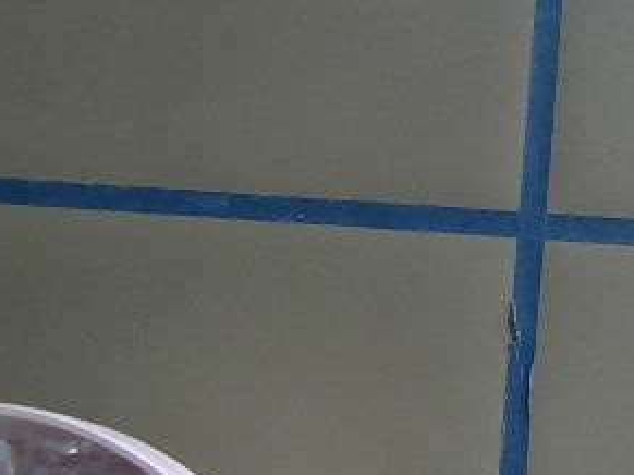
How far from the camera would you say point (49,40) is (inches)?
16.5 inches
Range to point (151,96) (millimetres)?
408 millimetres
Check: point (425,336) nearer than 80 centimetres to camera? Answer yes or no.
yes
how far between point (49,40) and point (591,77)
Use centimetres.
21.2 centimetres
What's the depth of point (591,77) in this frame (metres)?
0.372 metres
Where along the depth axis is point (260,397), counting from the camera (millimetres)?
390 millimetres
